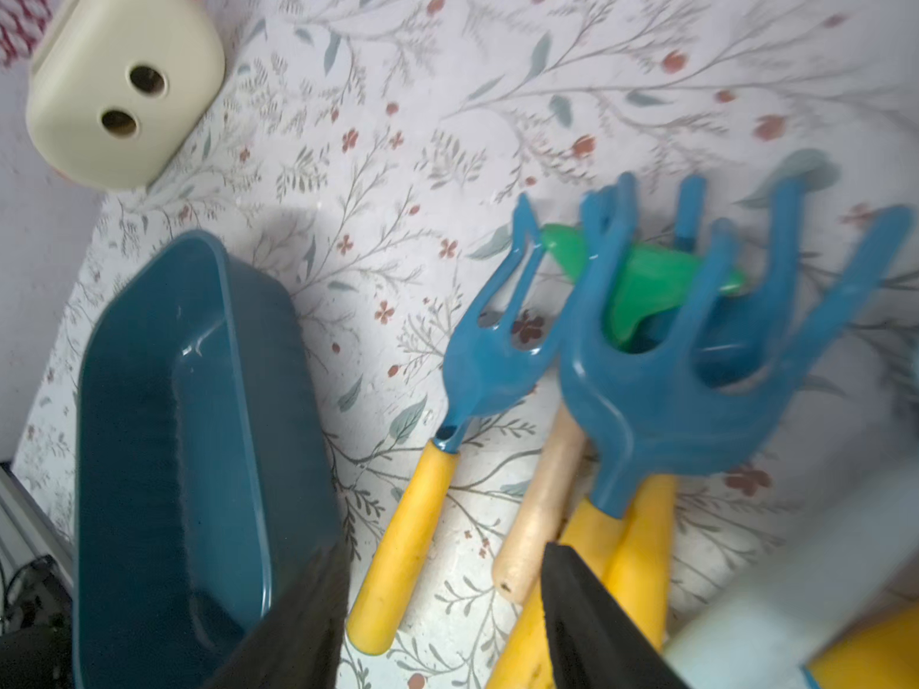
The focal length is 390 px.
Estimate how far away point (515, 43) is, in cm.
24.5
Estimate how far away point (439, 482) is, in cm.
18.5
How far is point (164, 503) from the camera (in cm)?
28.9
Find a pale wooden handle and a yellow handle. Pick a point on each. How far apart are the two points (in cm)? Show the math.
Pale wooden handle: at (516, 568), depth ≈ 16.7 cm
Yellow handle: at (398, 559), depth ≈ 18.6 cm
Offset across the image ≈ 5.2 cm
Depth offset = 18.6 − 16.7 = 1.9 cm
Distance = √(offset across the image² + depth offset²) = √(5.2² + 1.9²) = 5.5 cm
